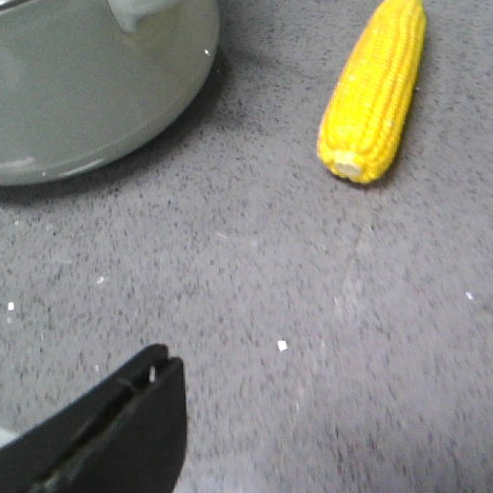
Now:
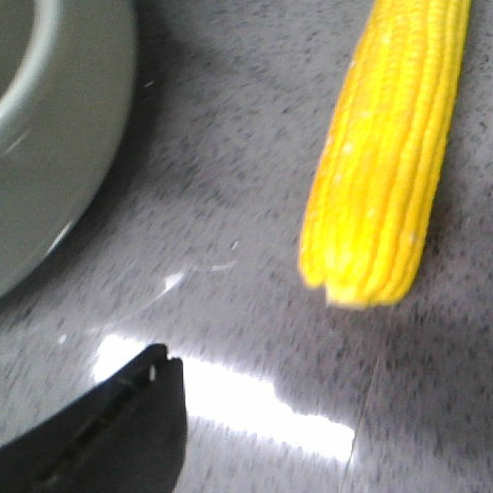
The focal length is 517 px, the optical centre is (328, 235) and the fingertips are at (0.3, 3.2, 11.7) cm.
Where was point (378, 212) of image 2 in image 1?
[369, 105]
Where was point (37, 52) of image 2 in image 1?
out of view
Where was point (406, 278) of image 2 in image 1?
[386, 150]
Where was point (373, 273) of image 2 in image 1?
[366, 136]
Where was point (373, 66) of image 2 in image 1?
[367, 42]
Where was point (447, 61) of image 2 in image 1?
[411, 45]
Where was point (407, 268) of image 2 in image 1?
[387, 143]
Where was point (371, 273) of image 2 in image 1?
[365, 136]
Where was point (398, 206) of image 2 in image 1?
[382, 105]
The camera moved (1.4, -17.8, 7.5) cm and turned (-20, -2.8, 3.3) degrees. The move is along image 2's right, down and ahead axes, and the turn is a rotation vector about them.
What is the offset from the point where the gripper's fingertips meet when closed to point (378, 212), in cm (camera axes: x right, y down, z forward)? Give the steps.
Match in image 1: (369, 105)
Lens distortion: small
Corrected for the turn = (369, 105) rotated by (20, 2.8, -3.3) degrees = (389, -120)
Shift in y = -120 - 212 = -332 px
Pixels from centre = -120 - 235 = -355 px
Depth = (focal length × move down - pixels from centre × move ahead) / shift = (517 × (-17.8) - (-355) × 7.5) / (-332) = (-9202.6 - (-2662.5)) / (-332) = -6540.1 / (-332) = 19.7 cm
Right of the camera = (x - centre x) × depth / focal length = (378 - 328) × 19.7 / 517 = 1.9 cm
Down from the camera = (y - centre y) × depth / focal length = (212 - 235) × 19.7 / 517 = -0.9 cm
Offset = (right, down, depth) - fingertips = (1.9, -0.9, 19.7) - (0.3, 3.2, 11.7) = (1.6, -4.1, 8.0) cm
Between the fingers? no
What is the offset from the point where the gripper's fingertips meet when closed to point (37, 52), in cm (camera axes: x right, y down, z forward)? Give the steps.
Match in image 1: out of view, so can't triangulate
Estimated depth ≈ 13.7 cm
Right of the camera = (x - centre x) × depth / focal length = (37 - 328) × 13.7 / 517 = -7.7 cm
Down from the camera = (y - centre y) × depth / focal length = (52 - 235) × 13.7 / 517 = -4.8 cm
Offset = (right, down, depth) - fingertips = (-7.7, -4.8, 13.7) - (0.3, 3.2, 11.7) = (-8.0, -8.0, 2.0) cm
Between the fingers? no
